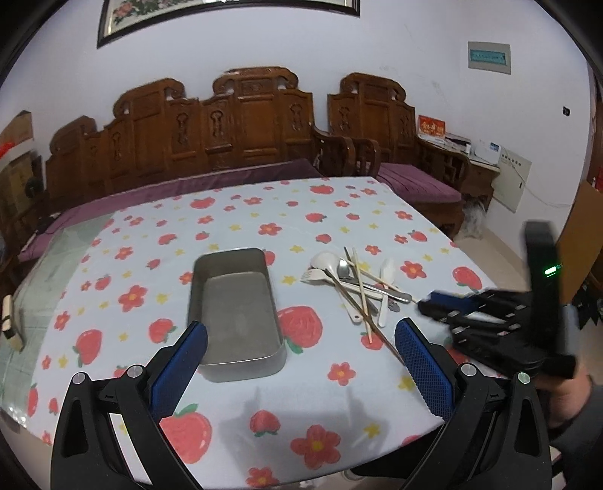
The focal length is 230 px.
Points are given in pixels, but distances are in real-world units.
[INFO] distance pixel <159, 270> to pixel <359, 199>: 58.1 centimetres
[INFO] pixel <490, 247> depth estimate: 140.6 centimetres
[INFO] pixel <359, 199> range from camera: 68.3 centimetres
